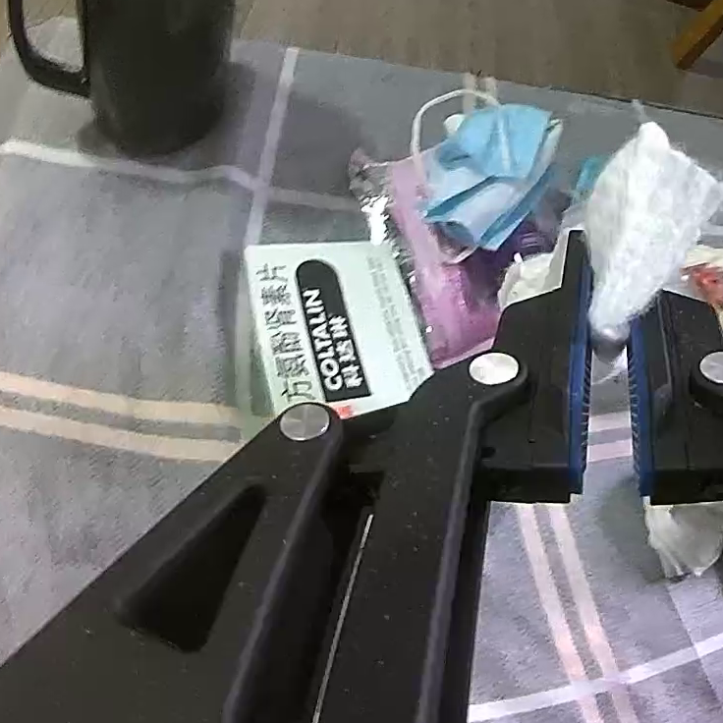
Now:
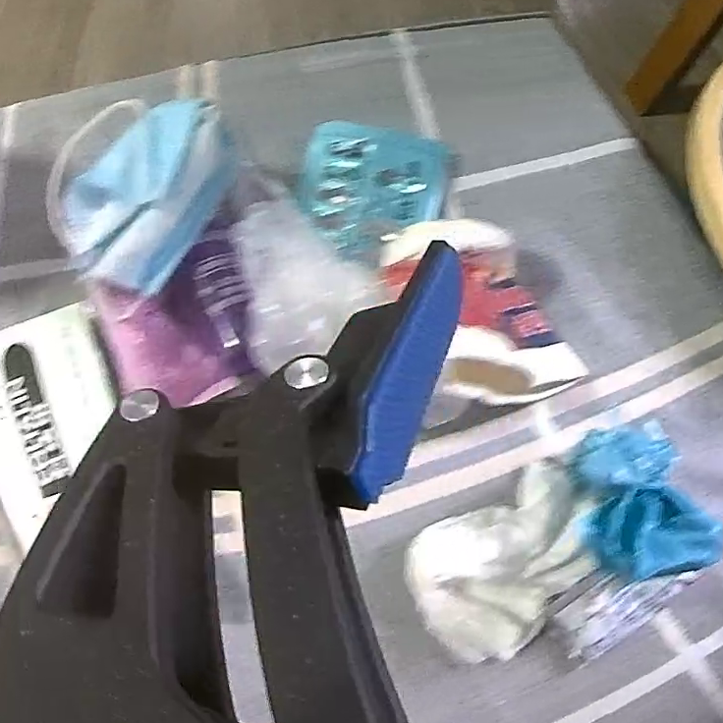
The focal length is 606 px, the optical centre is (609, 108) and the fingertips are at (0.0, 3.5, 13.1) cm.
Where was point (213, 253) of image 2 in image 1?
[531, 231]
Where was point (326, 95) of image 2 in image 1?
[590, 136]
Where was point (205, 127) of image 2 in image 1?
[553, 133]
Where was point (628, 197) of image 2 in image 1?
out of view
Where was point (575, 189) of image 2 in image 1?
out of view
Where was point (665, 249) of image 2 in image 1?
out of view
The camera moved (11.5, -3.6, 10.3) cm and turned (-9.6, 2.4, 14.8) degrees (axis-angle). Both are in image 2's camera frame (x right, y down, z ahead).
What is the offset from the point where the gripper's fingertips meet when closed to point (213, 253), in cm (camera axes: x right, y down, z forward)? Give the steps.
Same point in image 1: (531, 231)
Lens distortion: too large to triangulate
Depth ≈ 19.5 cm
Right of the camera ≈ -15.4 cm
Down from the camera ≈ 5.7 cm
Offset = (right, down, depth) - fingertips = (-15.4, 5.7, 19.5) - (0.0, 3.5, 13.1) = (-15.4, 2.2, 6.4) cm
If I closed now, would that point be between the fingertips? no
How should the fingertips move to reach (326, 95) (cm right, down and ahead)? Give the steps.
Same point in image 1: (590, 136)
Lens distortion: too large to triangulate
Depth ≈ 29.8 cm
Right of the camera ≈ -15.1 cm
Down from the camera ≈ -0.7 cm
Offset = (right, down, depth) - fingertips = (-15.1, -0.7, 29.8) - (0.0, 3.5, 13.1) = (-15.1, -4.2, 16.7) cm
If I closed now, would that point be between the fingertips? no
